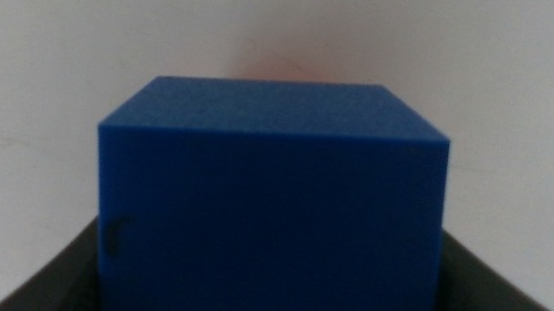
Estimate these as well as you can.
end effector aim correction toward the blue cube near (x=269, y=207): 0.1 cm right, 2.2 cm up
